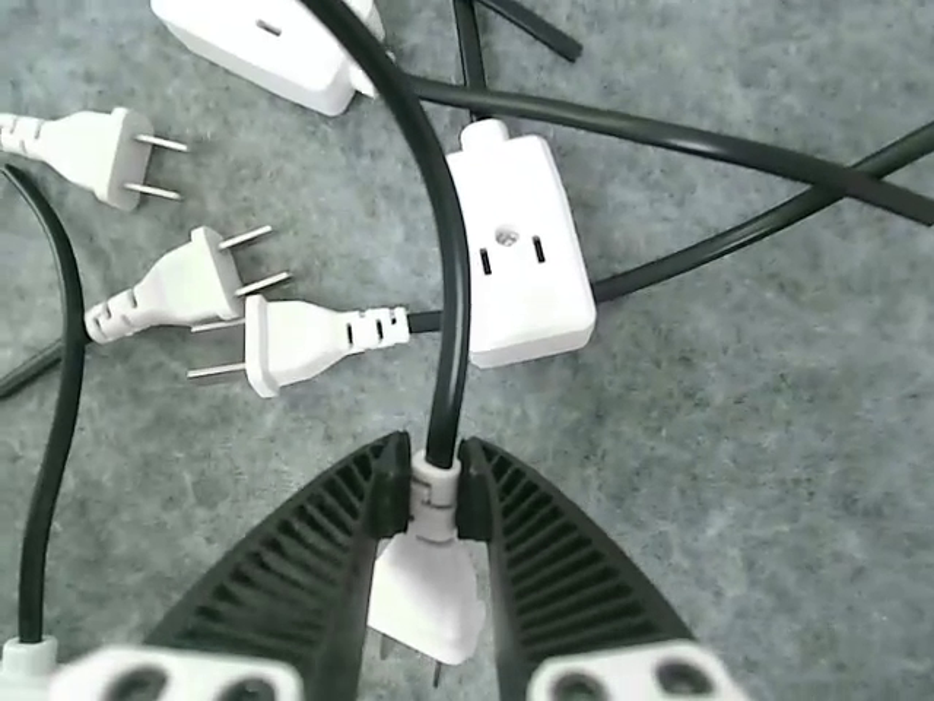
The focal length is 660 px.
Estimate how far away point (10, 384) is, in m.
0.17
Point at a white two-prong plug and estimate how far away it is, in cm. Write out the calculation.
Pixel: (193, 288)
Edges: (178, 249), (192, 325)
Size in pixels = sqrt((192 - 178)^2 + (325 - 249)^2) = 77 px
True size: about 1.9 cm
Distance = focal length * true size / size in pixels = 660 * 1.9 / 77 = 16.3 cm
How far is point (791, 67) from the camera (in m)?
0.17
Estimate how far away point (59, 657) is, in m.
0.17
